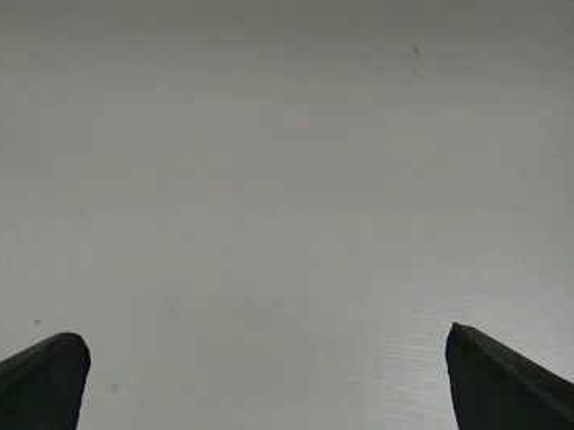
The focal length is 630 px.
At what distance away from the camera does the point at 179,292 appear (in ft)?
1.874

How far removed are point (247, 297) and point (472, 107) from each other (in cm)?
29.6

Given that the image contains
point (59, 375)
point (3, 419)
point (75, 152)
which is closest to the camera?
point (3, 419)

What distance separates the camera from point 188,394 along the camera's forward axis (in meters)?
0.517

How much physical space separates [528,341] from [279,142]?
0.306 m

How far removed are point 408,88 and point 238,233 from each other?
237 millimetres

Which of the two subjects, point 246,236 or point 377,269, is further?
point 246,236

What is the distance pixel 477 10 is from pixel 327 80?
18.8 cm

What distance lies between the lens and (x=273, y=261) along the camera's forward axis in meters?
0.574

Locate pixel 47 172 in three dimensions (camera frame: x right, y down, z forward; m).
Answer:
(-0.255, -0.044, 0.673)

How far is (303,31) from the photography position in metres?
0.733

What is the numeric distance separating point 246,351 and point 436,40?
1.304 ft

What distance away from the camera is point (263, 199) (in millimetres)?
613

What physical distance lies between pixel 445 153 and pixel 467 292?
0.149 meters

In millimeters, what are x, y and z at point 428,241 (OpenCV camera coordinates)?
(126, 24, 563)

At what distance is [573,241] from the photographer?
542 mm

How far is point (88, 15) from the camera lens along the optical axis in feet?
2.649

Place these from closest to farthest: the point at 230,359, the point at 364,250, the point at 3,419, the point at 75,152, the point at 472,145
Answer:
the point at 3,419
the point at 230,359
the point at 364,250
the point at 472,145
the point at 75,152

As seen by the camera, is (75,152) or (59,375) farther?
(75,152)

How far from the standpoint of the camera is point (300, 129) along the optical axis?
2.146ft

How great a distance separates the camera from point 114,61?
75.4cm

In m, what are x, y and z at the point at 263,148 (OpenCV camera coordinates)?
(-0.024, -0.066, 0.648)
